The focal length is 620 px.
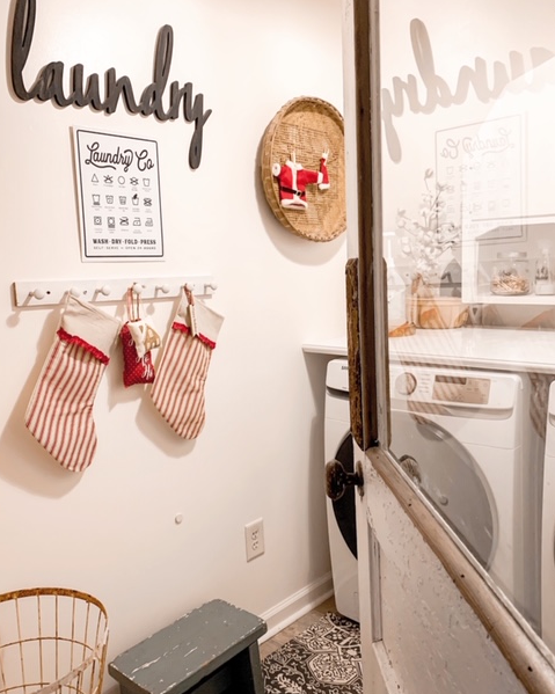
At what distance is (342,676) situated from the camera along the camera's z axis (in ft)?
6.26

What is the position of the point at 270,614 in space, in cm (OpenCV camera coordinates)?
(-2, 94, 216)

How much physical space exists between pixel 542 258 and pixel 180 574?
1.52 m

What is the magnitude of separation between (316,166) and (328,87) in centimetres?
31

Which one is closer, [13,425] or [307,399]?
[13,425]

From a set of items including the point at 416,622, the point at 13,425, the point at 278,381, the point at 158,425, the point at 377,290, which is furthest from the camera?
the point at 278,381

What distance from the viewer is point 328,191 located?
2.20 meters

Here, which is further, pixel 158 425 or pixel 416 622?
pixel 158 425

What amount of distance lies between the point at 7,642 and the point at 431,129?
1.49m

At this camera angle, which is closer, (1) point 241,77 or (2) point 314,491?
(1) point 241,77

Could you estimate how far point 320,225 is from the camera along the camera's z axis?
7.14 feet

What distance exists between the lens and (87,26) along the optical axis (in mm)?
1527

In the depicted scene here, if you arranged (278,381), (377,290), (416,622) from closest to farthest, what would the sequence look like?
(416,622), (377,290), (278,381)

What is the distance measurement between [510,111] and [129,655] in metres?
1.59

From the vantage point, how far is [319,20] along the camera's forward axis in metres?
2.15

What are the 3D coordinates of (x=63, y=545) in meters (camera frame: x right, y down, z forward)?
(-0.55, 0.51, 1.59)

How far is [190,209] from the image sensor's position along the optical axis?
1803 mm

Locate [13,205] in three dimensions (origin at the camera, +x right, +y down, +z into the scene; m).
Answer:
(-0.62, -0.33, 1.45)

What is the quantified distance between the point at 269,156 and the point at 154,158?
0.41 meters

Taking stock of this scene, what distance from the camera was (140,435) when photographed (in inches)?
68.5

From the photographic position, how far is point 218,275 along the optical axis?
1.90m

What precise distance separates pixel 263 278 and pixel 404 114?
1.24m

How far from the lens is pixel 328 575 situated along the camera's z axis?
2400mm
